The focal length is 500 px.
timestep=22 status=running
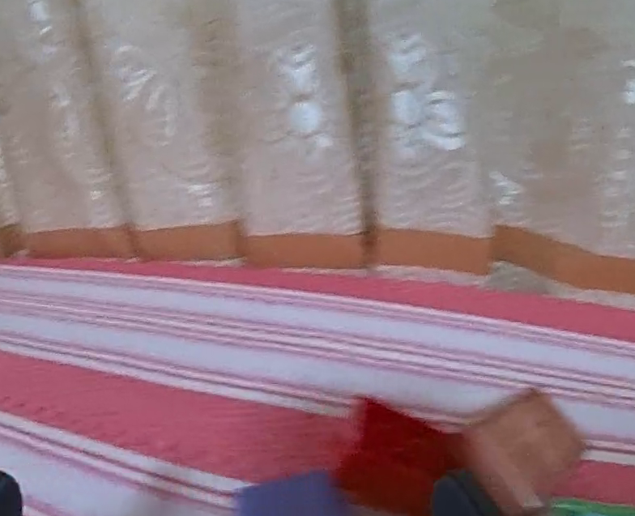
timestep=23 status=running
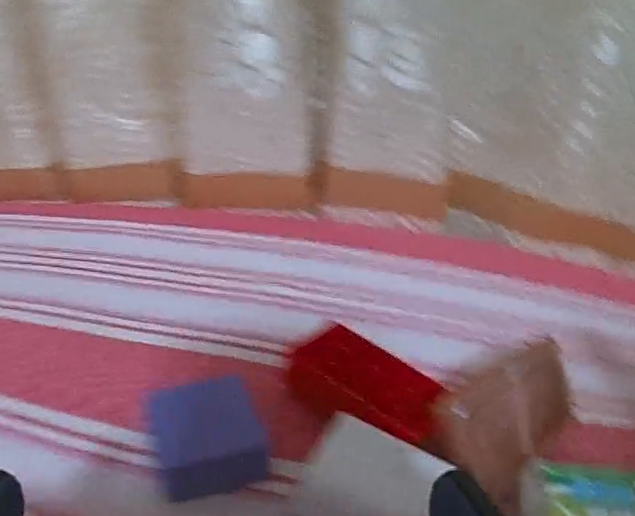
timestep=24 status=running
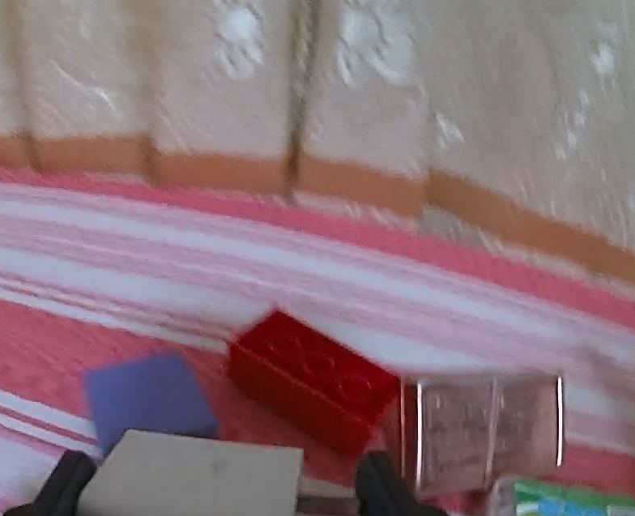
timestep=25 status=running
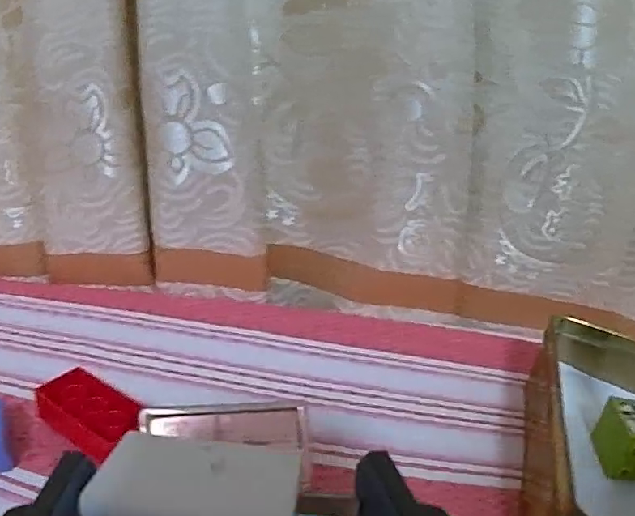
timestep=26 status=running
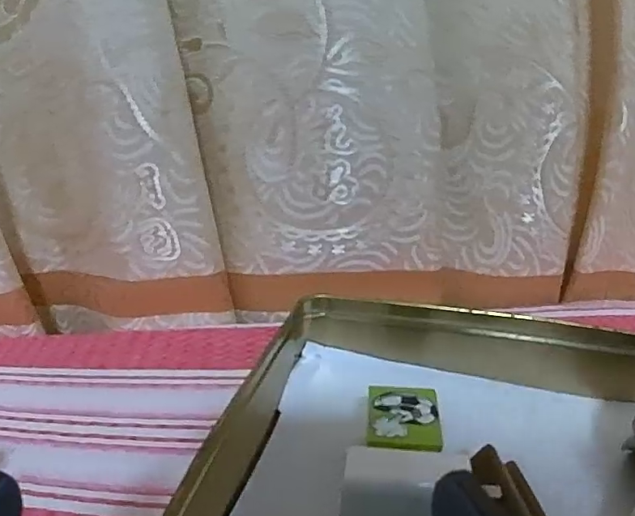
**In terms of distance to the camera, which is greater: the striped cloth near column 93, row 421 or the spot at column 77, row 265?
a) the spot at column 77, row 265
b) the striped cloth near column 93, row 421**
a)

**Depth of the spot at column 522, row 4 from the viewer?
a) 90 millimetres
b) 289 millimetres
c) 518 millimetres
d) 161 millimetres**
b)

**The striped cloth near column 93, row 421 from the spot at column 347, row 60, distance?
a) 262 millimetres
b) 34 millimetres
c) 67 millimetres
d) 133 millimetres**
a)

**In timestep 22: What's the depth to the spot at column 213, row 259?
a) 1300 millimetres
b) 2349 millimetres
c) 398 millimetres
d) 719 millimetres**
c)

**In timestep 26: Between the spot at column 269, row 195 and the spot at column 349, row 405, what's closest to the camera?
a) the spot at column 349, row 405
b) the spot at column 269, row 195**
a)

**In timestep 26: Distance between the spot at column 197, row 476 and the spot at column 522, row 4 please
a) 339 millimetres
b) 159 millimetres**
a)

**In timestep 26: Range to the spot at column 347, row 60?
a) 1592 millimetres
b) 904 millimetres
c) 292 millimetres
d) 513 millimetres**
c)

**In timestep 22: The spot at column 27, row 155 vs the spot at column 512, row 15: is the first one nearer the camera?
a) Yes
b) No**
b)

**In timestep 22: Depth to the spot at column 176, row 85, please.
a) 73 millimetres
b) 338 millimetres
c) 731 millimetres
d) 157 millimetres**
b)

